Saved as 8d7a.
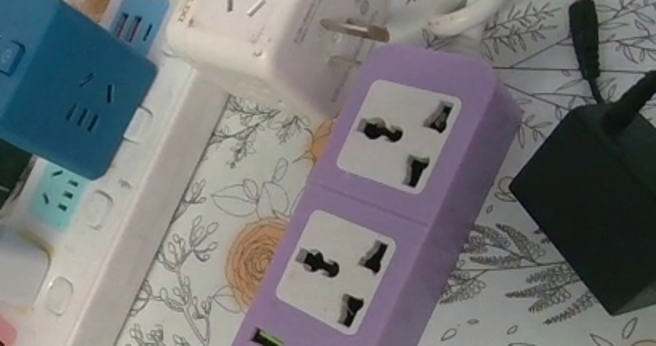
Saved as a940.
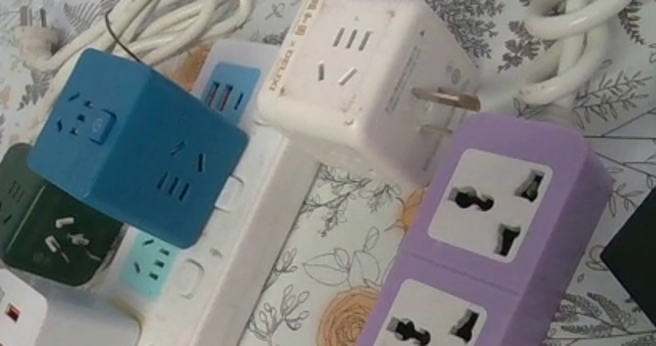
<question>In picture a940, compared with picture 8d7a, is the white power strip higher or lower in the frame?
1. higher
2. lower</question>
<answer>2</answer>
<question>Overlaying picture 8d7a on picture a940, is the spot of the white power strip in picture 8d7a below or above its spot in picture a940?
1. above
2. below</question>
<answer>1</answer>
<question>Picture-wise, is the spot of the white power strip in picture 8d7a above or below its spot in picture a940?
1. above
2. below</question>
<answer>1</answer>
